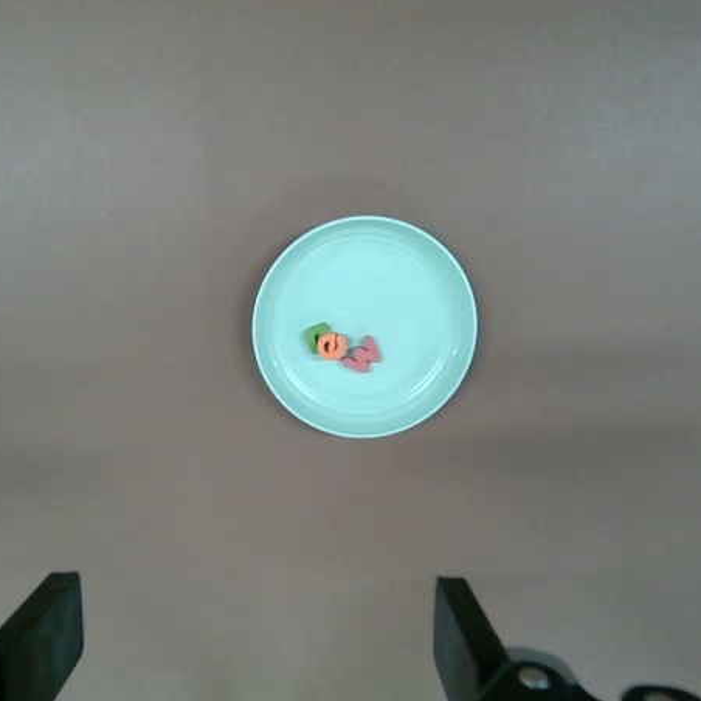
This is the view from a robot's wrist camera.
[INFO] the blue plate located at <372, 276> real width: 20 centimeters
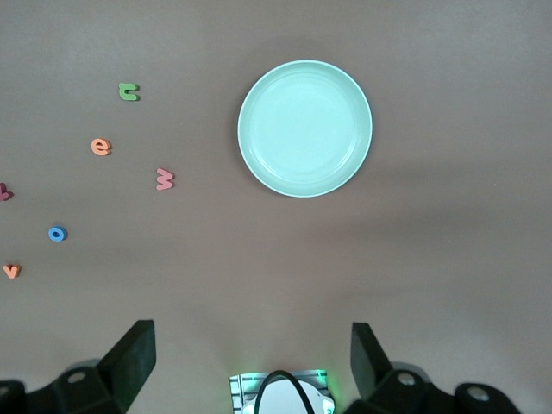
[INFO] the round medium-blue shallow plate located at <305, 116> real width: 20 centimeters
